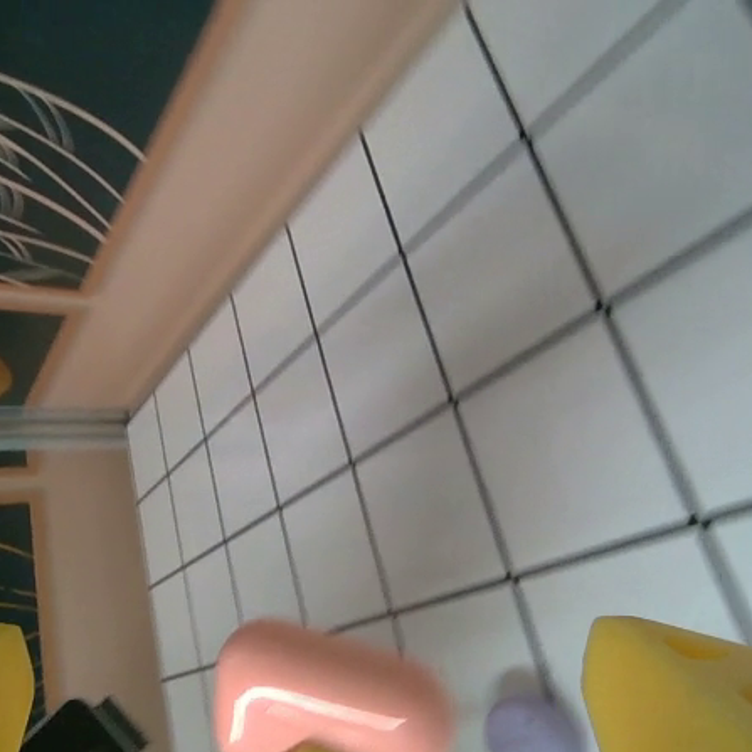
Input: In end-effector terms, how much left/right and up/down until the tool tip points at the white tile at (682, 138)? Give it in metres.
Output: right 0.158; up 0.052
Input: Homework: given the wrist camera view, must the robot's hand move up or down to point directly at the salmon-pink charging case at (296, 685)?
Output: down
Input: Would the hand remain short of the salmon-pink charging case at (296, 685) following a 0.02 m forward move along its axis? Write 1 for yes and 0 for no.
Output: 1
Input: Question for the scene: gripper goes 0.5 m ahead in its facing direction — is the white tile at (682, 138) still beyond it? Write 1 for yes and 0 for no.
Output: 0
